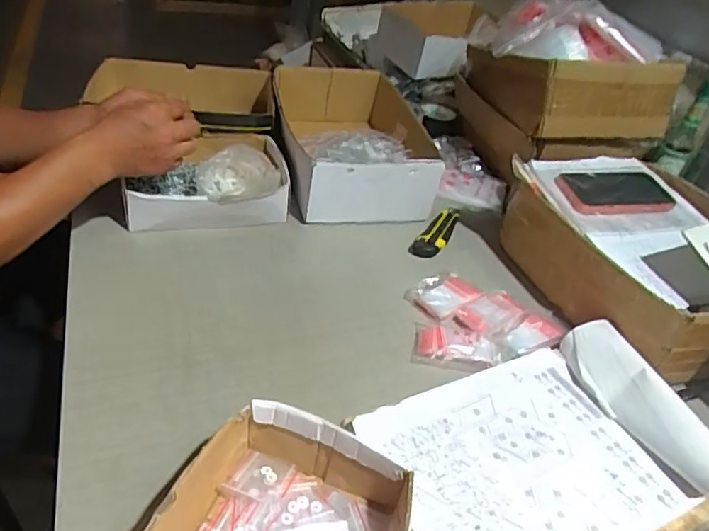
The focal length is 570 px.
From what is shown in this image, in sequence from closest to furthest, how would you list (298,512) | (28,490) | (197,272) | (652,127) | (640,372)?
(298,512), (640,372), (197,272), (652,127), (28,490)

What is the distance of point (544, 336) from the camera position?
70.7 centimetres

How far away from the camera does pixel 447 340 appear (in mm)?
662

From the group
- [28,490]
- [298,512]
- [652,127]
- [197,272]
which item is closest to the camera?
[298,512]

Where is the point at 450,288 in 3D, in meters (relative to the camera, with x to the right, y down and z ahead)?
(0.121, 0.029, 0.730)

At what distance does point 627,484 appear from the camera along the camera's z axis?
566 mm

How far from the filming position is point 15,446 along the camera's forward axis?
725mm

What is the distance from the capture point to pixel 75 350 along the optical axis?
57.8 cm

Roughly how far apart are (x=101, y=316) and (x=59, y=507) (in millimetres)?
221

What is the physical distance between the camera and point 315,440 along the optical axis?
50.0cm

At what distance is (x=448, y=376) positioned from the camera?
25.03 inches

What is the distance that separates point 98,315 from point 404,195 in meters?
0.440

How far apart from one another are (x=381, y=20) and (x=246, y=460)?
986 millimetres

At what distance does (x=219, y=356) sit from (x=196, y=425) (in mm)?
93

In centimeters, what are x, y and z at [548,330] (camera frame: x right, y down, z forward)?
(23.7, 8.0, 71.5)

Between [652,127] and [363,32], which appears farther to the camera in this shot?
[363,32]

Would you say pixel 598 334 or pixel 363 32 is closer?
pixel 598 334

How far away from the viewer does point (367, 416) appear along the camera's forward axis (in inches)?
22.60

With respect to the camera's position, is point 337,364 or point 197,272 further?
point 197,272

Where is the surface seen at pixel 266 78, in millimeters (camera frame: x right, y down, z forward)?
(-146, -312, 931)

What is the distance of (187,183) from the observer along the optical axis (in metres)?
0.796

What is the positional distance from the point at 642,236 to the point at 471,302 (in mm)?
231

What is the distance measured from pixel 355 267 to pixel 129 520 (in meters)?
0.412
